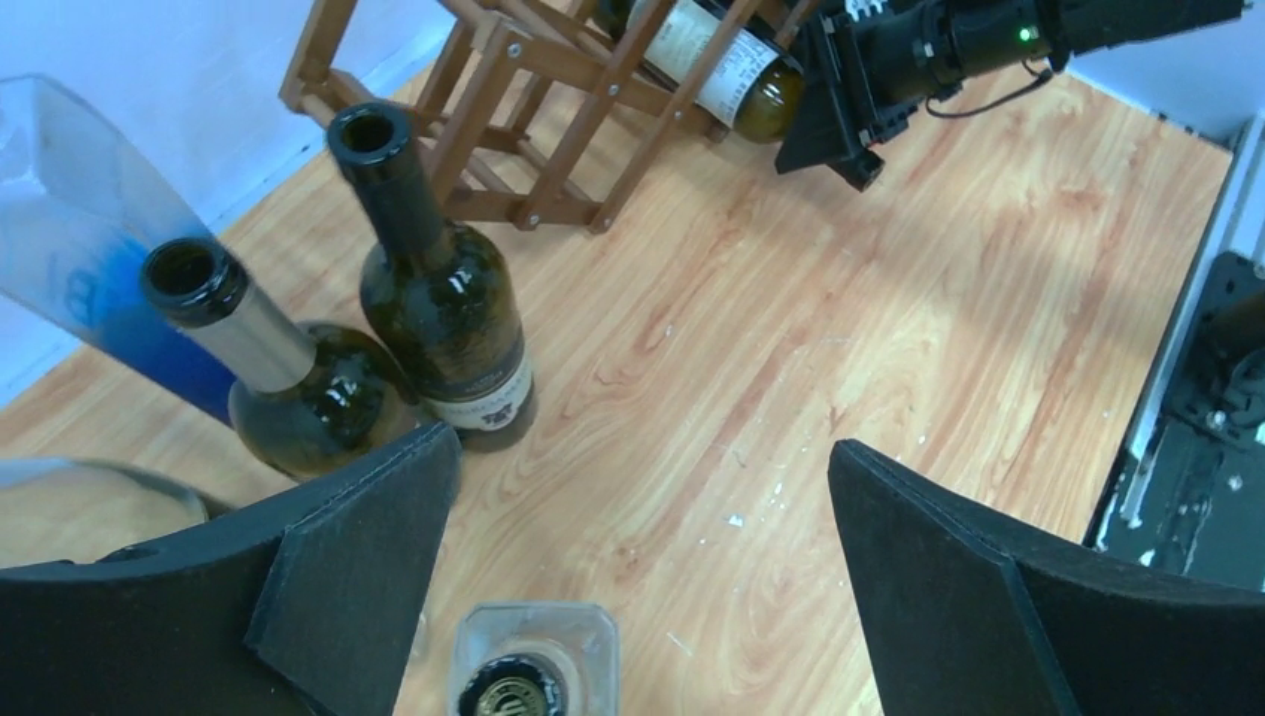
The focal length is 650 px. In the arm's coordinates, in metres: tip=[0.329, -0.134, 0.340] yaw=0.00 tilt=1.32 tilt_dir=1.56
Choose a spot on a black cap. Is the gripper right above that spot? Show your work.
Black cap: at (515, 685)
Where the gripper would land: (630, 594)
Gap right in the image ~ -0.032 m
Gap up in the image ~ -0.052 m
Image right, in the arm's axes = (cos(yaw), sin(yaw)) = (cos(0.00), sin(0.00)) = (1.000, 0.000)
Image up, in the arm's axes = (-sin(yaw), cos(yaw)) = (0.000, 1.000)
Move = gap right * image right + gap up * image up = -0.032 * (1.000, 0.000) + (-0.052) * (0.000, 1.000) = (-0.032, -0.052) m
Goal = tip + move = (0.329, -0.134) + (-0.032, -0.052) = (0.297, -0.186) m
Length of the move = sqrt((-0.032)**2 + (-0.052)**2) = 0.061 m
Lined up (within 0.02 m)? 0.061 >= 0.02, so no
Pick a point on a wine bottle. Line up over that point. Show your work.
Wine bottle: at (752, 88)
Where the gripper would land: (630, 594)
Gap right in the image ~ 0.084 m
Gap up in the image ~ 0.360 m
Image right, in the arm's axes = (cos(yaw), sin(yaw)) = (cos(0.00), sin(0.00)) = (1.000, 0.000)
Image up, in the arm's axes = (-sin(yaw), cos(yaw)) = (0.000, 1.000)
Move = gap right * image right + gap up * image up = 0.084 * (1.000, 0.000) + 0.360 * (0.000, 1.000) = (0.084, 0.360) m
Goal = tip + move = (0.329, -0.134) + (0.084, 0.360) = (0.413, 0.226) m
Length of the move = sqrt(0.084**2 + 0.360**2) = 0.370 m
Lined up to begin with (within 0.02 m)? 0.370 >= 0.02, so no
